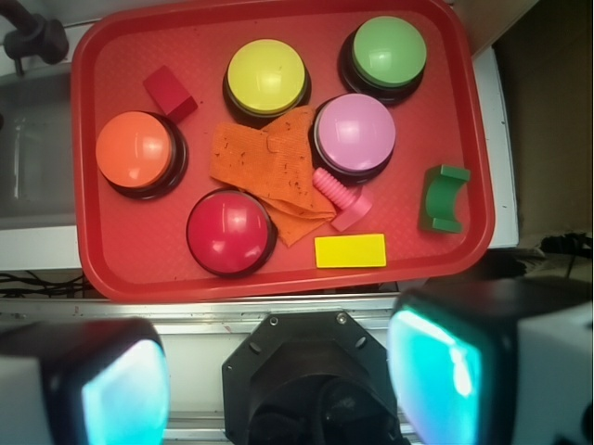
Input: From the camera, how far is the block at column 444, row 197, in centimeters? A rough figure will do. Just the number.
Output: 29
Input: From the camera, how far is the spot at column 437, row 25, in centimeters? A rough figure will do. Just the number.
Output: 31
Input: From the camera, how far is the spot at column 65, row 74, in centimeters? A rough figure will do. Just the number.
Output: 32
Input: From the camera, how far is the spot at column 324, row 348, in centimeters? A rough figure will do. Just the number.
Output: 24
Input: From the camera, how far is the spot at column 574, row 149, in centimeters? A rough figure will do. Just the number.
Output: 25
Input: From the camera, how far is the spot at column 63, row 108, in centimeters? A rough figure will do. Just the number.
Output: 32
